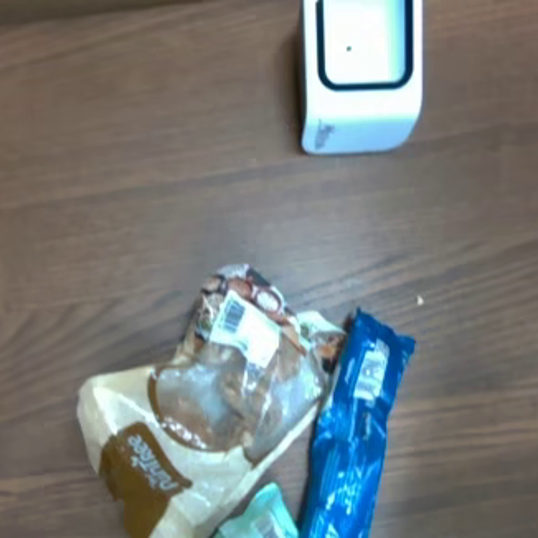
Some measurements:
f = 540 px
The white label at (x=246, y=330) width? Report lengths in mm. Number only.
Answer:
33
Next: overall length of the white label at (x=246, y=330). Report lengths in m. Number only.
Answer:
0.049
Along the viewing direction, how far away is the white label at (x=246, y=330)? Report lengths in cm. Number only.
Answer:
39.2
